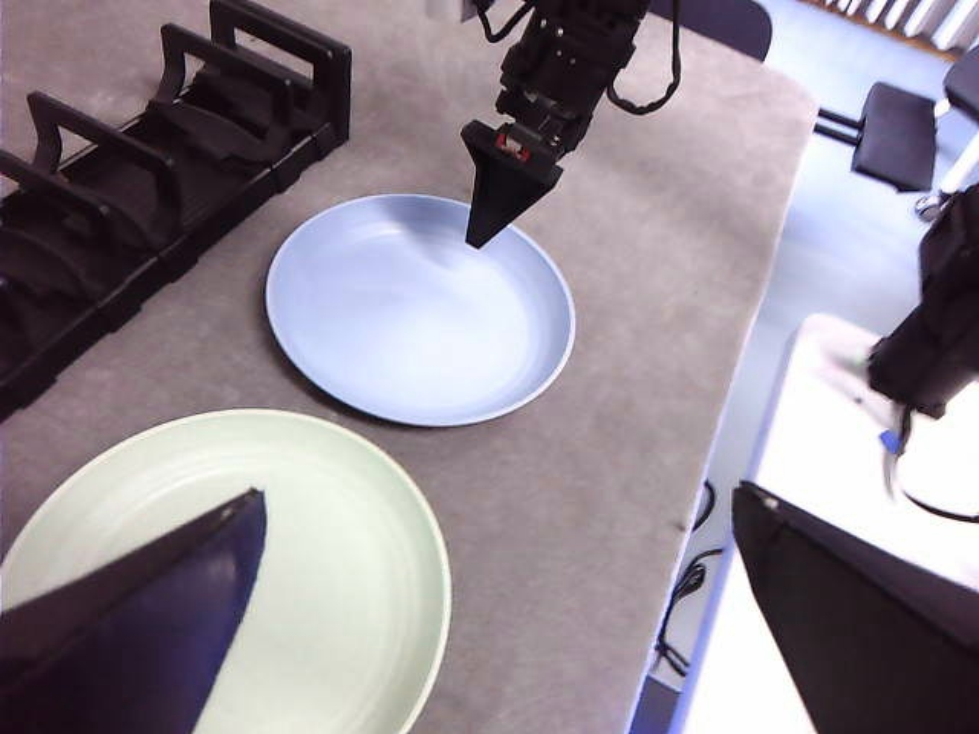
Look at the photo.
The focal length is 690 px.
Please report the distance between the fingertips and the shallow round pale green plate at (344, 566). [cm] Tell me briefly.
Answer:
About 24.6 cm straight-line.
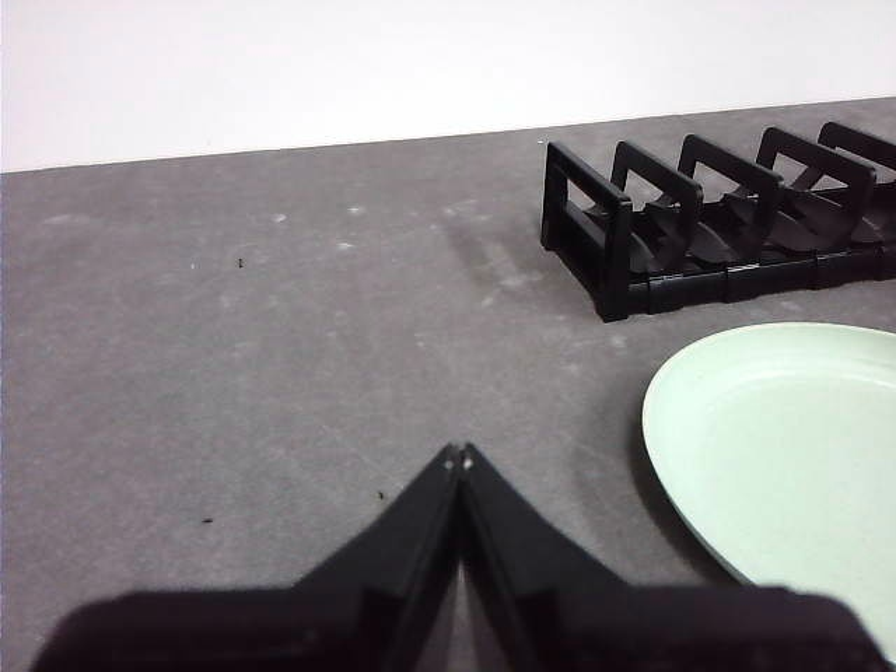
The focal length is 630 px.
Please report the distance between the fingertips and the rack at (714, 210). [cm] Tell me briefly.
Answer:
About 42.0 cm straight-line.
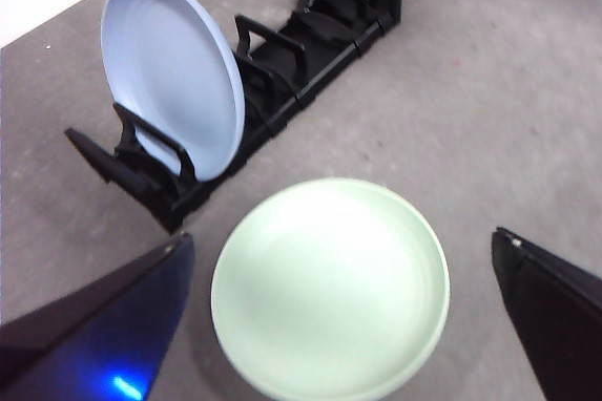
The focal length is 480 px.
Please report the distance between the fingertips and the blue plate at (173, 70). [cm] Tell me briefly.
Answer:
About 39.0 cm straight-line.
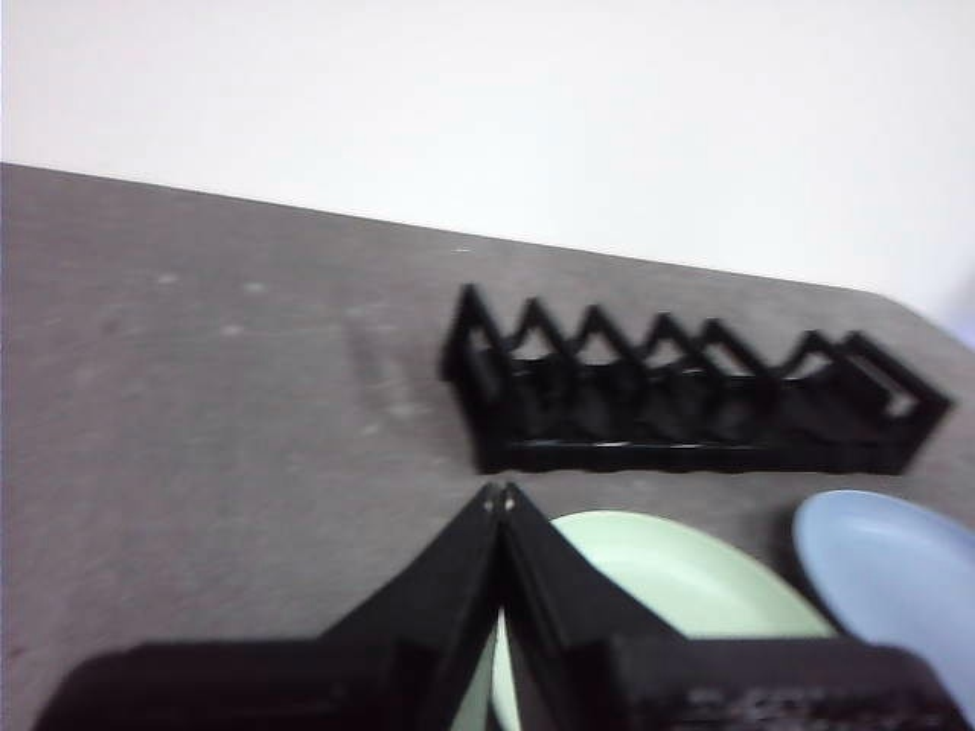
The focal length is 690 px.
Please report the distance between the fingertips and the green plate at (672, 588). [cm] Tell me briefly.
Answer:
About 28.8 cm straight-line.
